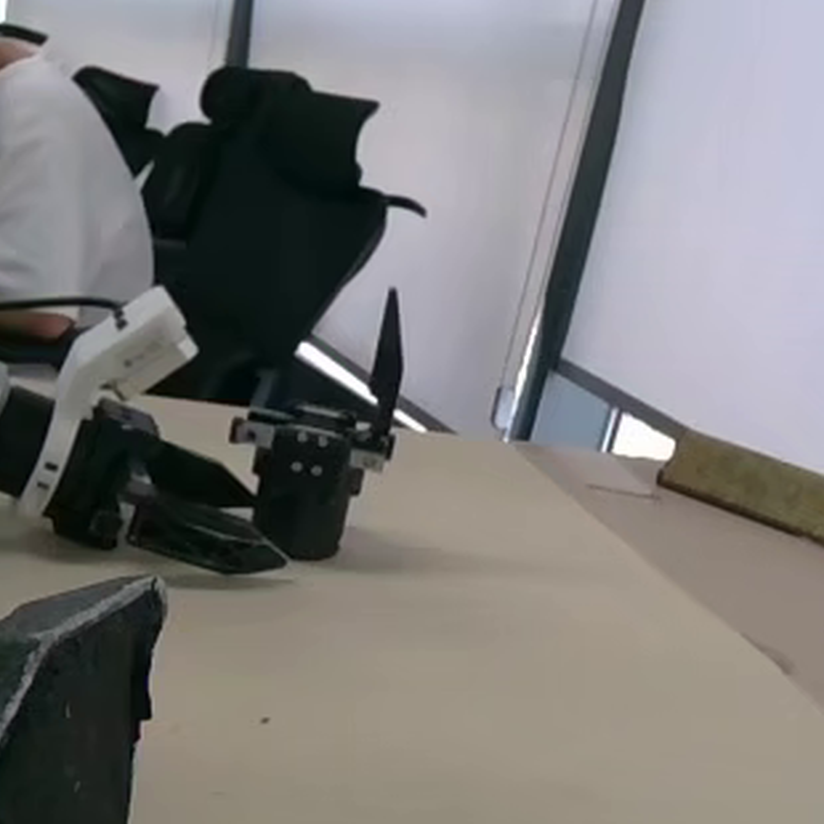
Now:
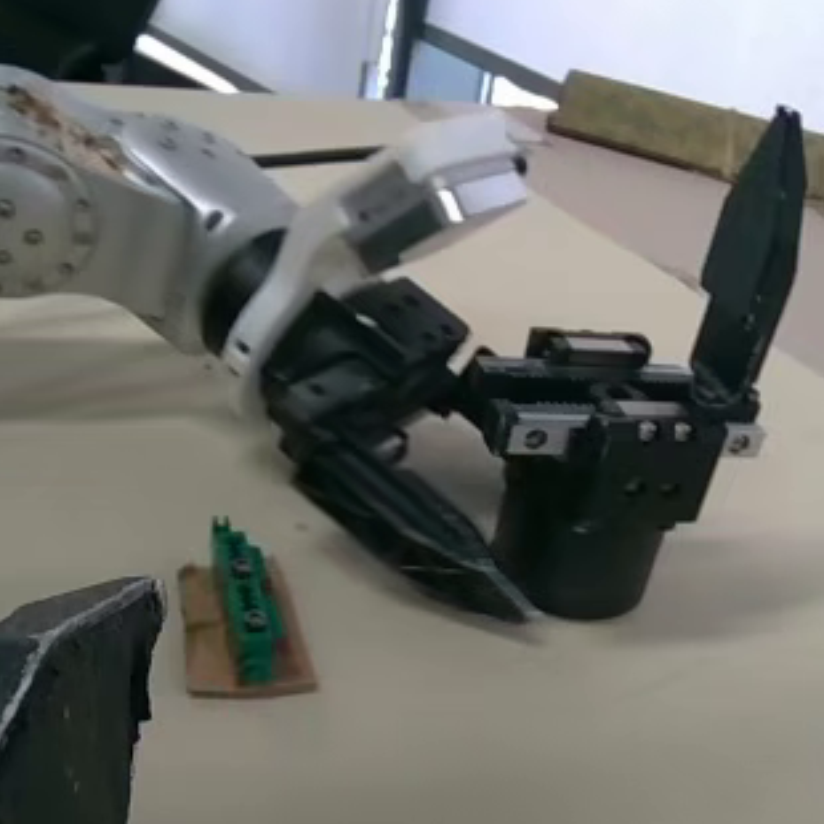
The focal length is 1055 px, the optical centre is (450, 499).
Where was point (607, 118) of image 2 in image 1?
[718, 477]
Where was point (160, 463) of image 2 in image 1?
out of view
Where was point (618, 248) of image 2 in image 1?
[711, 619]
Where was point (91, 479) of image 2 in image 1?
out of view
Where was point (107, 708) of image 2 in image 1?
on the gripper
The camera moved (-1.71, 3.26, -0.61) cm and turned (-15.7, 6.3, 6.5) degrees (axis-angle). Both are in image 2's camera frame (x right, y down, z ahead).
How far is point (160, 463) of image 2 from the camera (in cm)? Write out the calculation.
Same point in image 1: out of view, so can't triangulate
Depth ≈ 31.0 cm
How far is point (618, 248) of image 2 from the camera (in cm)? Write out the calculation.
Same point in image 1: (711, 619)
Lens distortion: small
With the camera's turn undone = (711, 619) rotated by (15.7, -6.3, -6.5) degrees = (588, 305)
Parallax in y = 305 - 248 = 57 px
Pixels from centre = 305 - 499 = -194 px
Depth = (focal length · move down - pixels from centre · move ahead) / parallax = (1055 · 3.26 - (-194) · (-0.61)) / 57 = (3439.3 - 118.34) / 57 = 3320.96 / 57 = 58.3 cm
